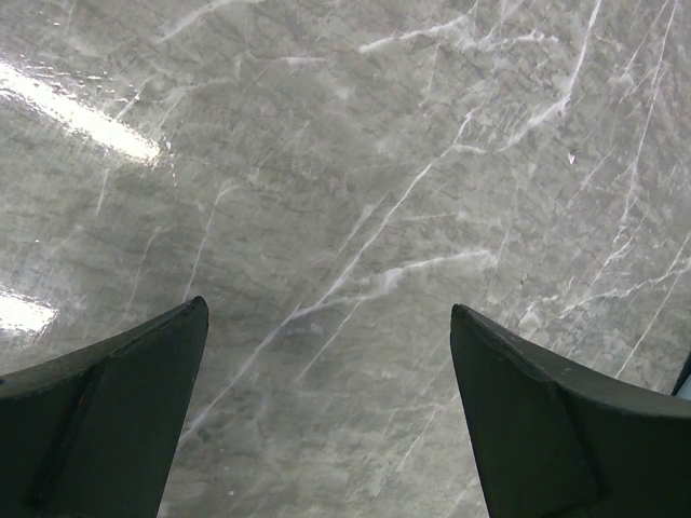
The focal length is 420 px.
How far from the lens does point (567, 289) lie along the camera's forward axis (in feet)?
1.128

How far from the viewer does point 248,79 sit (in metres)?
0.204

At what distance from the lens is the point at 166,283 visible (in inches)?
7.79

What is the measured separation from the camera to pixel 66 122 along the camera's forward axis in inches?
6.75

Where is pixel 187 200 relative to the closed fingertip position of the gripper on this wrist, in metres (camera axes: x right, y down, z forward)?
(-0.067, -0.047, 0.048)

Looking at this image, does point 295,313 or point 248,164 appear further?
point 295,313

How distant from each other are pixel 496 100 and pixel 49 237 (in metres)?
0.268

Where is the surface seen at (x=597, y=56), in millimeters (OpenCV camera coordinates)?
(198, -161, 327)

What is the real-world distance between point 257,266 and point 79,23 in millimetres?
127

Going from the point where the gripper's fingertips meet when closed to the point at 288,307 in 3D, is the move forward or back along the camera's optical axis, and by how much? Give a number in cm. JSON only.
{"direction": "forward", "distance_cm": 8.0}

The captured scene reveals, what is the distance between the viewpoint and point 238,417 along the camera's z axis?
0.731 ft

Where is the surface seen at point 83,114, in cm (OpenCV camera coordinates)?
(-10.8, -6.1, 17.4)

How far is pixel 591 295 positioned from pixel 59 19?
40.0cm

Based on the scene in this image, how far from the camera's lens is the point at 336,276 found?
240mm

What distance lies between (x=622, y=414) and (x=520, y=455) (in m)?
0.039

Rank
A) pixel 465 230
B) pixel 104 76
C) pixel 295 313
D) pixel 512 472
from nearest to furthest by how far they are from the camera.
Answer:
1. pixel 512 472
2. pixel 104 76
3. pixel 295 313
4. pixel 465 230

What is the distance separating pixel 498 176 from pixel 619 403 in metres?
0.248

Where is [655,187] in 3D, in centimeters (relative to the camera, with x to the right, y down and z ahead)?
(29.1, -7.0, 39.0)

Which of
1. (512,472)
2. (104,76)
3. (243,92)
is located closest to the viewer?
(512,472)

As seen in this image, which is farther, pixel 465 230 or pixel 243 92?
pixel 465 230

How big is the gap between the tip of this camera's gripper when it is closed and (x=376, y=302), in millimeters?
109

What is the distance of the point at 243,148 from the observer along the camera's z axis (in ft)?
0.679

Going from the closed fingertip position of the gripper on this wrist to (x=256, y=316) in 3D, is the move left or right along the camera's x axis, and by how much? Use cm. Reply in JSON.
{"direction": "left", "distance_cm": 4.0}

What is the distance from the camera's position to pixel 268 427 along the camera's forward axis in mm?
232

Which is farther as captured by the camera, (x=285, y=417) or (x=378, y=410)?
(x=378, y=410)

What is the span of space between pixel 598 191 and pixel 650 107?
0.100 meters

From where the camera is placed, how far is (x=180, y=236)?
0.198m
